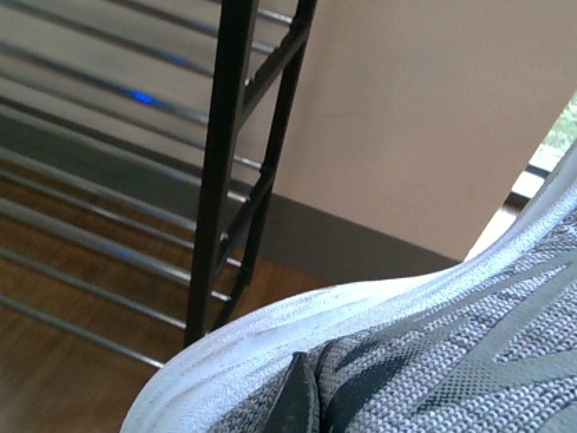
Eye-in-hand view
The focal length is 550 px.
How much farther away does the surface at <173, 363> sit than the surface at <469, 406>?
84 millimetres more distance.
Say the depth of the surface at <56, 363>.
About 615 millimetres from the camera.
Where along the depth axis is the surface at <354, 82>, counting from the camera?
486 millimetres.
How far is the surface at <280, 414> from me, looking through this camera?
It's 75 millimetres away.
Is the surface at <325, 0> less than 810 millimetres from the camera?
yes
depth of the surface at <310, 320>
The camera is 141 millimetres from the surface at <310, 320>.
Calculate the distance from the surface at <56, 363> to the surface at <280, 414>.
Roughly 618 millimetres in a straight line.
